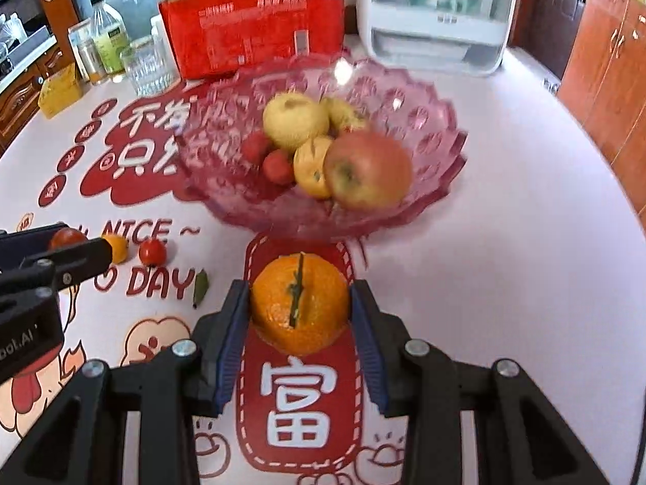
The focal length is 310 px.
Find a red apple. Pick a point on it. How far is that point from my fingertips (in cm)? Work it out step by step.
Where the fingertips would meet: pixel (301, 292), depth ≈ 12.9 cm
Red apple: pixel (367, 169), depth ≈ 21.5 cm
Ahead = object depth - fingertip depth = 21.5 - 12.9 = 8.6 cm
Right of the fingertips ≈ 4.7 cm
Down from the fingertips ≈ -6.2 cm
Straight-line distance = √(ahead² + right² + down²) = √(8.6² + 4.7² + (-6.2)²) = 11.6 cm
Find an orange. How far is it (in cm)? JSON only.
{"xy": [324, 296], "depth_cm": 10.3}
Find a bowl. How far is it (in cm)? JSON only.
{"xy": [401, 107], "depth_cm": 32.6}
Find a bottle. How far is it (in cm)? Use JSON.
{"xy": [111, 39], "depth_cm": 47.6}
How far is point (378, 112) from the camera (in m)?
0.343
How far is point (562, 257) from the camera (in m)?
0.234
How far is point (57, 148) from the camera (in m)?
0.424
